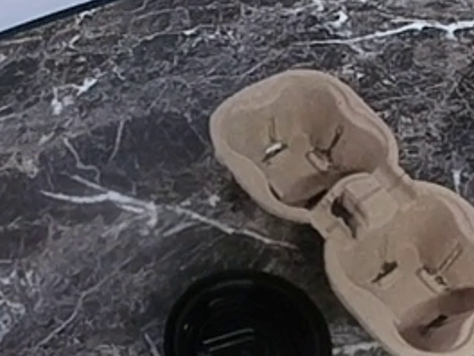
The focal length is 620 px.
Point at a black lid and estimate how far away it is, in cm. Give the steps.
Pixel: (245, 338)
Opposite edges: (166, 346), (329, 346)
Size in the image = 329 - 166 = 163 px
True size ≈ 8.8 cm
Distance from the camera = focal length · true size / size in the image = 620 · 8.8 / 163 = 33.5 cm
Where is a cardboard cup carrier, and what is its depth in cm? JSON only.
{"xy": [421, 268], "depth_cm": 38.0}
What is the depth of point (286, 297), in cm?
34.3
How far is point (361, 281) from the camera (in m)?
0.368
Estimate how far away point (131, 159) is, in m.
0.406
